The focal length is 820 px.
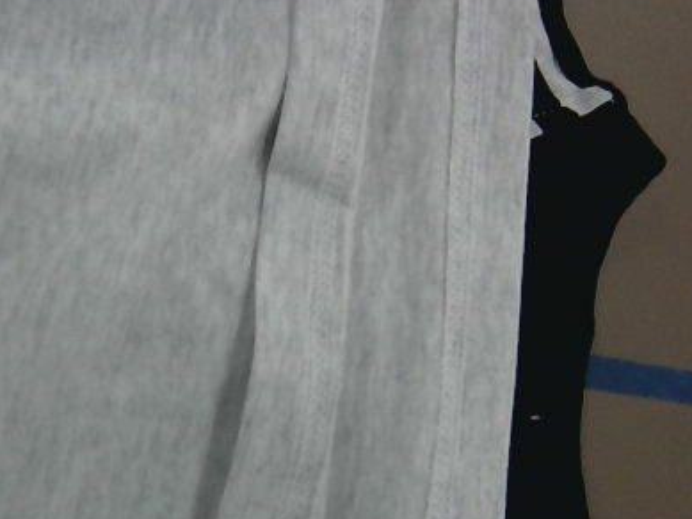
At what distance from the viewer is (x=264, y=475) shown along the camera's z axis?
7.40 inches

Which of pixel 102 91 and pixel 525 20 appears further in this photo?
pixel 525 20

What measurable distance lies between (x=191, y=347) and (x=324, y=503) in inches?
1.93

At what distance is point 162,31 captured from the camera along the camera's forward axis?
202 mm

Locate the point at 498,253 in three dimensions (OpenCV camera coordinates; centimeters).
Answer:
(4.1, -0.2, 22.7)

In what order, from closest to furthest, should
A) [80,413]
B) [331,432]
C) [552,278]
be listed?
[80,413]
[331,432]
[552,278]

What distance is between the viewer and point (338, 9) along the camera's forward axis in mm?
216

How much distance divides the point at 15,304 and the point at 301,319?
66mm

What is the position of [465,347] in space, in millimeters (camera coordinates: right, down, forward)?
(31, 23, 216)

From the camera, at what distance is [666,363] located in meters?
0.24

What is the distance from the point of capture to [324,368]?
20.0 centimetres

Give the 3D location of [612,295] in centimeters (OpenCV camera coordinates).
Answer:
(7.6, 1.1, 24.2)

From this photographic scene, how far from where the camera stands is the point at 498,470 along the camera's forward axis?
0.695 ft

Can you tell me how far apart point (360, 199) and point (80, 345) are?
0.08 m

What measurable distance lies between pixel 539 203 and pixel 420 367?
2.39 inches

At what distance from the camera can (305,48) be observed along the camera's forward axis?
0.21 metres

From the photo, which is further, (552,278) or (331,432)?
(552,278)

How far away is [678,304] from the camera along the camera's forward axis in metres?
0.25

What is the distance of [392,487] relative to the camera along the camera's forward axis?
0.660ft

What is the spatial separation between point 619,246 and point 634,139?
0.03 m

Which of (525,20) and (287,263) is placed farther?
(525,20)

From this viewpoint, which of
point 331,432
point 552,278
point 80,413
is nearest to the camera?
point 80,413

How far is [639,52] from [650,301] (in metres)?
0.08
